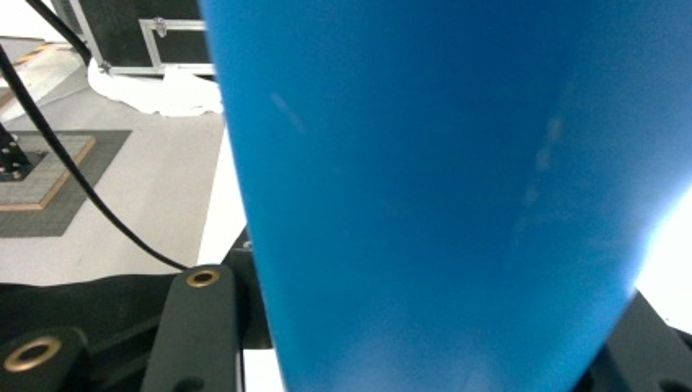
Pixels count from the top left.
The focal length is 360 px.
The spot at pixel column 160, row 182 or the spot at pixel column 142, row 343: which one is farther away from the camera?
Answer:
spot at pixel column 160, row 182
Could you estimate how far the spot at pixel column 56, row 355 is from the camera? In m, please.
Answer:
0.06
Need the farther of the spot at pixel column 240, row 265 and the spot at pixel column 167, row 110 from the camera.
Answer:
spot at pixel column 167, row 110
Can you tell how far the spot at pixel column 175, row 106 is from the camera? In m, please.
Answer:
1.80
